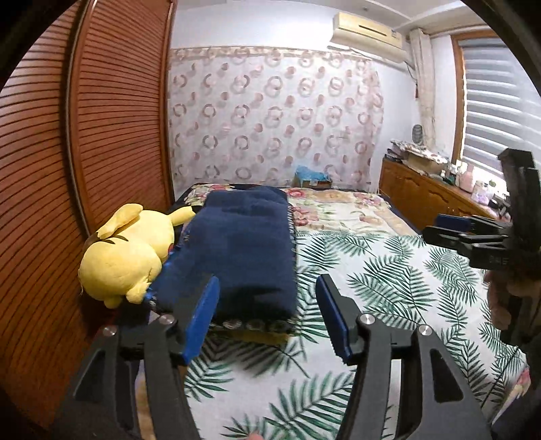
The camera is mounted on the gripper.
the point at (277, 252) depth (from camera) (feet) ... 0.8
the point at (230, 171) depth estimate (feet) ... 6.7
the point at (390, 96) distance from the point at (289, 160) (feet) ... 4.7
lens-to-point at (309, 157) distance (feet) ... 6.7
